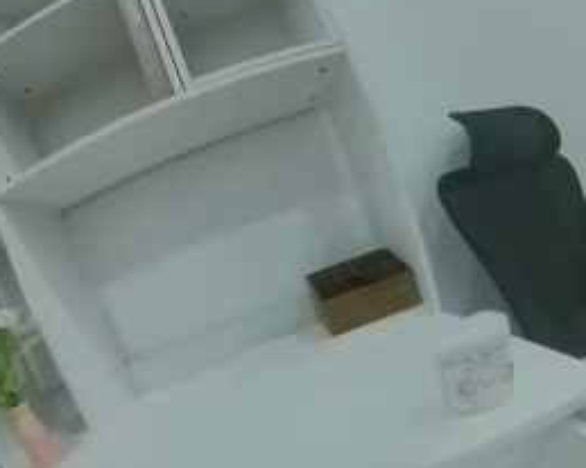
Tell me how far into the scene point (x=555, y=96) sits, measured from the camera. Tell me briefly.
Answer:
The camera is separated from point (x=555, y=96) by 34.9 in.
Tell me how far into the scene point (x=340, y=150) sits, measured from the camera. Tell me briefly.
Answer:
The camera is separated from point (x=340, y=150) by 32.6 in.
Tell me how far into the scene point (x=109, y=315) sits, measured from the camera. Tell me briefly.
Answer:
The camera is separated from point (x=109, y=315) by 30.1 in.
